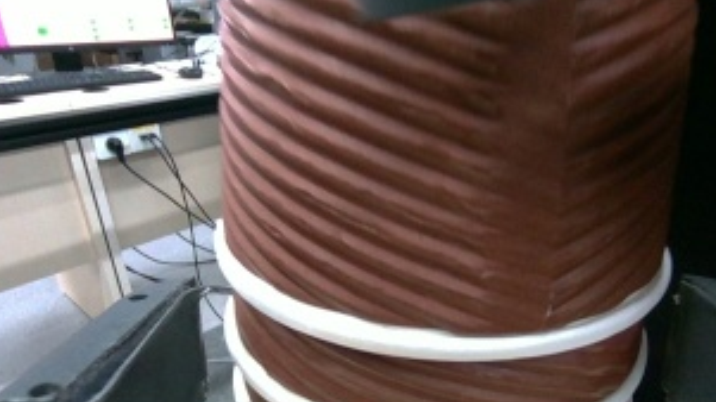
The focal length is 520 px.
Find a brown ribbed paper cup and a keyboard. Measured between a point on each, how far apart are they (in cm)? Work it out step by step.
Brown ribbed paper cup: at (453, 139), depth ≈ 5.6 cm
Keyboard: at (96, 79), depth ≈ 141.3 cm
Offset across the image ≈ 95.4 cm
Depth offset = 141.3 - 5.6 = 135.7 cm
Straight-line distance = √(offset across the image² + depth offset²) = √(95.4² + 135.7²) = 165.9 cm
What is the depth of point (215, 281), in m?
1.792
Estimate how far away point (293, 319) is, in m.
0.064
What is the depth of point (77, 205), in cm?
128.1
